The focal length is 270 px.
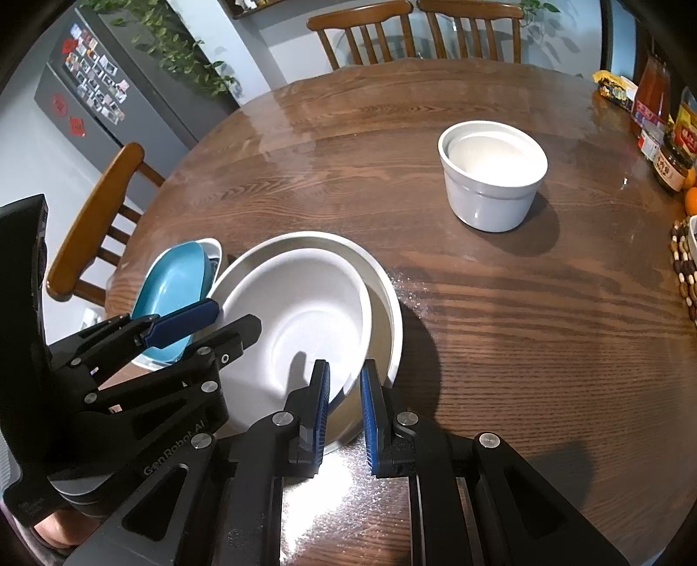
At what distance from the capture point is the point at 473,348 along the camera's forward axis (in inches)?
6.43

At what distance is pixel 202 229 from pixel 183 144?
3.348ft

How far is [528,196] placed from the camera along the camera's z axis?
5.58 inches

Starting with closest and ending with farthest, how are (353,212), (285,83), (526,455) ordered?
1. (526,455)
2. (353,212)
3. (285,83)

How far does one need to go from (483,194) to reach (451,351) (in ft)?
0.35

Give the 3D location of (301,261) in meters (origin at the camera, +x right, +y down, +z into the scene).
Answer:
(-0.026, -0.021, 0.156)

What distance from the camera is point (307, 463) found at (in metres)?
0.07

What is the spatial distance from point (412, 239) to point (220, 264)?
172 mm

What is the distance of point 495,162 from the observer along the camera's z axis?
6.98 inches

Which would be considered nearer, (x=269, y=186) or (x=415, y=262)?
(x=415, y=262)

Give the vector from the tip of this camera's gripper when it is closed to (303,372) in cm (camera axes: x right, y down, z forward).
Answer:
(-2.9, 1.1, 3.7)

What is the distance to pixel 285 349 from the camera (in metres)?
0.18

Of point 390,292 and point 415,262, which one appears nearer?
point 390,292

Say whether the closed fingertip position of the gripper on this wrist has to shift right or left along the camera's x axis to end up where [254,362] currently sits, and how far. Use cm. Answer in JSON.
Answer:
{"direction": "left", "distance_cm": 6.4}

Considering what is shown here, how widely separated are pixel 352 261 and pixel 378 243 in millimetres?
72

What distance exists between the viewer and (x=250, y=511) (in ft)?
0.14

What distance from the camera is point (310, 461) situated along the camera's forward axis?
0.07 meters

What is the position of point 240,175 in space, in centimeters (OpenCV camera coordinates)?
(-15.6, -17.9, 34.3)

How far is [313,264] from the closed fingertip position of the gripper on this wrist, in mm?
64

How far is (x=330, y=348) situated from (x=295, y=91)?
57.7 centimetres

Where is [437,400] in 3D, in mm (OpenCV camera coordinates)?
(58, 66, 157)

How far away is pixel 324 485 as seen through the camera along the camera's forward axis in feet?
0.50

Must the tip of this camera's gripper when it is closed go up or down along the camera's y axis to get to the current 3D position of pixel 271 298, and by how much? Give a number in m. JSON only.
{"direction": "up", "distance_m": 0.036}

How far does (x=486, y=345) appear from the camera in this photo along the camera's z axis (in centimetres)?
16.1

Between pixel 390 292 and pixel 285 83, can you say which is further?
pixel 285 83

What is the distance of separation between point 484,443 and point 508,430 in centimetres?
10.1

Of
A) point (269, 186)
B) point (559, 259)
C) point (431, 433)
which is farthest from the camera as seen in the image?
point (269, 186)
